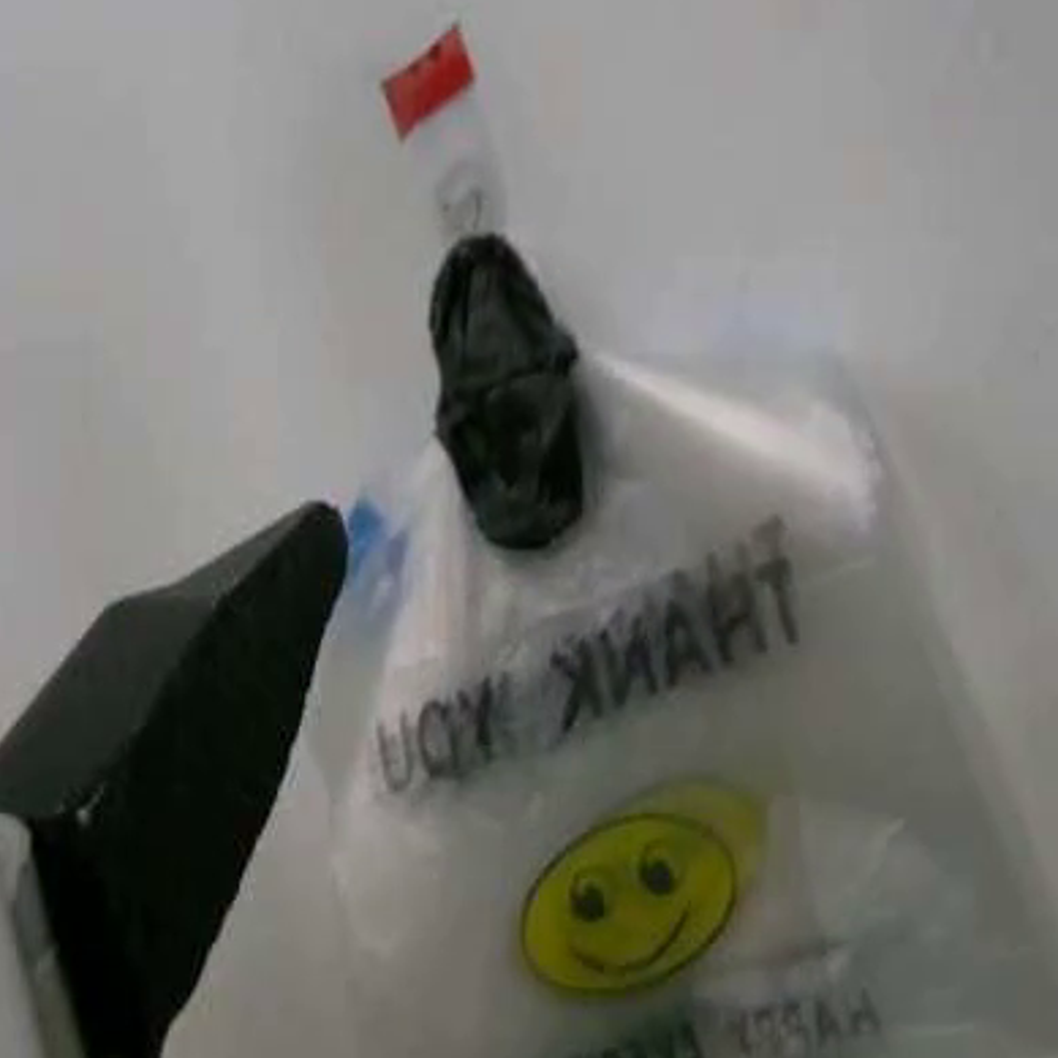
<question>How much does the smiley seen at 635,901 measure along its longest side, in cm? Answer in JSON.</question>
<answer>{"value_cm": 12.9}</answer>
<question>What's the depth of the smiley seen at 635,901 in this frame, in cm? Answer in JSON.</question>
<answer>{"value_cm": 42.4}</answer>
